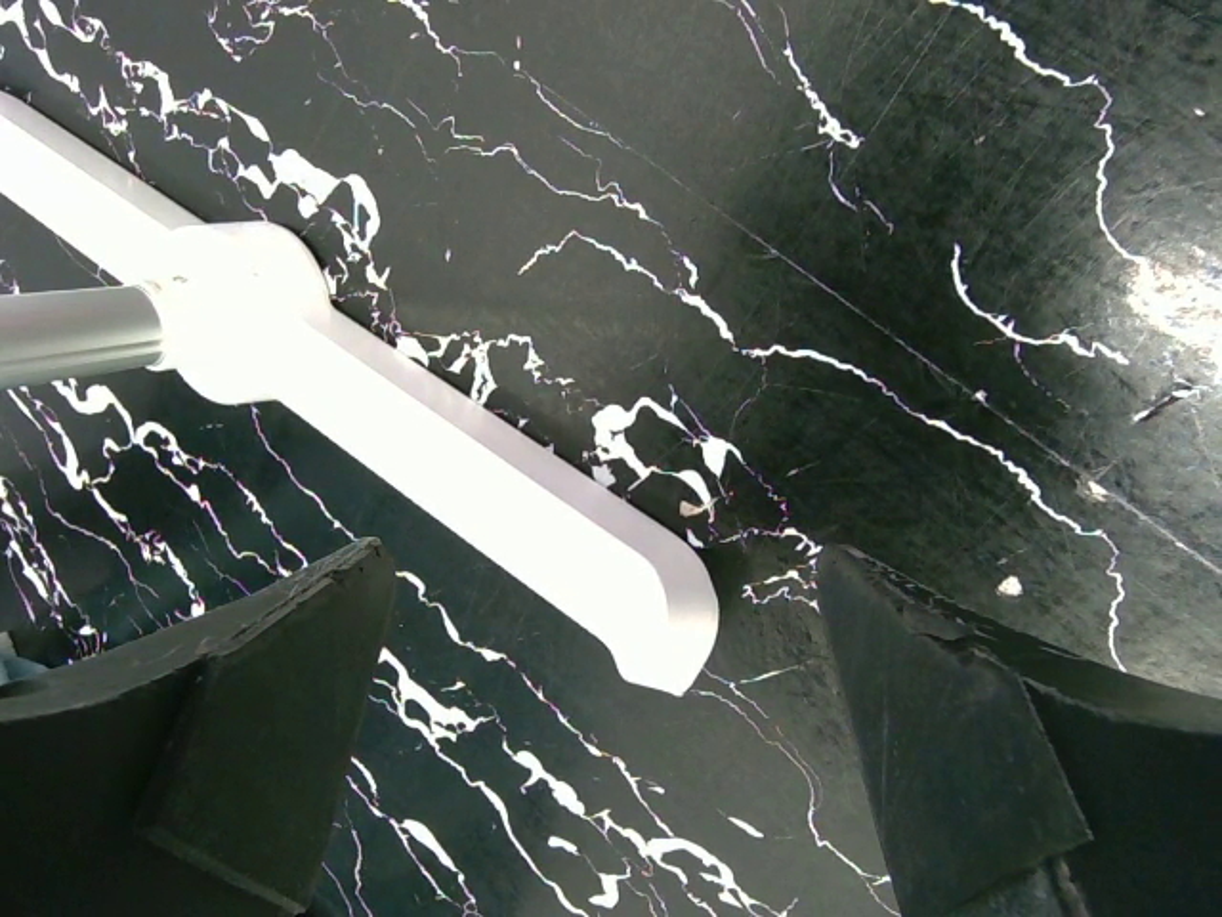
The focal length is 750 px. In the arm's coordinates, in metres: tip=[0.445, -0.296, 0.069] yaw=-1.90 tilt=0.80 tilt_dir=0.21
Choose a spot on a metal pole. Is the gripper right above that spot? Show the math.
Metal pole: pixel (73, 333)
Where the gripper would land: (701, 503)
Offset right in the image ~ -0.151 m
Offset up in the image ~ 0.043 m
Image right, in the arm's axes = (cos(yaw), sin(yaw)) = (cos(-1.90), sin(-1.90)) = (-0.323, -0.946)
Image up, in the arm's axes = (-sin(yaw), cos(yaw)) = (0.946, -0.323)
Move = offset right * image right + offset up * image up = -0.151 * (-0.323, -0.946) + 0.043 * (0.946, -0.323) = (0.089, 0.129) m
New position = tip + move = (0.445, -0.296) + (0.089, 0.129) = (0.534, -0.167) m
Distance to move = sqrt(0.089**2 + 0.129**2) = 0.157 m
Lined up (within 0.02 m)? 0.157 >= 0.02, so no
